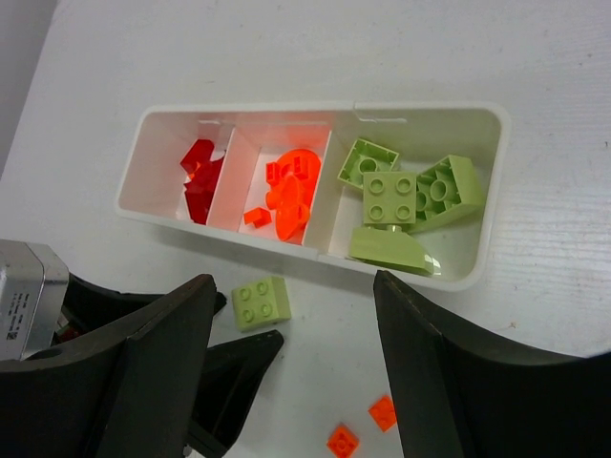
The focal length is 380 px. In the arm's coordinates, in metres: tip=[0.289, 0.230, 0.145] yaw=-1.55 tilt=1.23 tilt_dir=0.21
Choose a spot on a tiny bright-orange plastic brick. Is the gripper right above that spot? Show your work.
Tiny bright-orange plastic brick: at (383, 410)
Spot straight below the gripper: (387, 309)
Error right in the image ~ -0.007 m
Error up in the image ~ -0.063 m
Image right, in the arm's axes = (cos(yaw), sin(yaw)) = (cos(-1.55), sin(-1.55)) = (0.021, -1.000)
Image up, in the arm's axes = (-sin(yaw), cos(yaw)) = (1.000, 0.021)
Move = error right * image right + error up * image up = -0.007 * (0.021, -1.000) + (-0.063) * (1.000, 0.021) = (-0.063, 0.006) m
Goal = tip + move = (0.289, 0.230) + (-0.063, 0.006) = (0.226, 0.236) m
Distance to move = sqrt((-0.063)**2 + 0.006**2) = 0.063 m
Lined up (within 0.02 m)? 0.063 >= 0.02, so no
